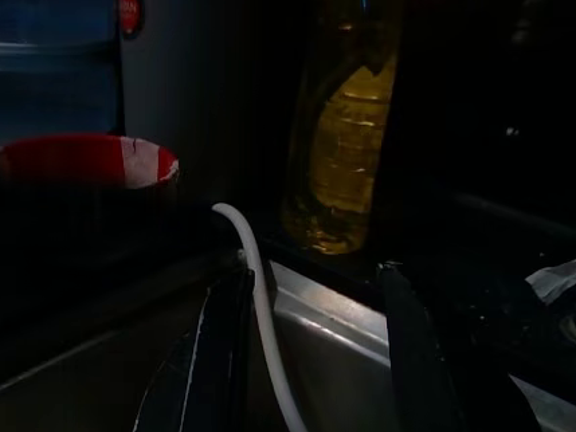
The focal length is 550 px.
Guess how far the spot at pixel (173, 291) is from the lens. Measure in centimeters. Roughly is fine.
39cm.

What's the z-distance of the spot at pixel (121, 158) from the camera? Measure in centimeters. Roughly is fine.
40cm.

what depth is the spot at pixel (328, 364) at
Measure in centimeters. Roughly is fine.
37cm.

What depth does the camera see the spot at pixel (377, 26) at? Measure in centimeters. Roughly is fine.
35cm.

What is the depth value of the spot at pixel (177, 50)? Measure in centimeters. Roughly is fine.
40cm.

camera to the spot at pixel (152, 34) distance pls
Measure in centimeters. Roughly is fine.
39cm.

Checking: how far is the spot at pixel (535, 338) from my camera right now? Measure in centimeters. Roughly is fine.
32cm.

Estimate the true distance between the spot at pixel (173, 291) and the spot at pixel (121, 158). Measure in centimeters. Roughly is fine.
11cm.

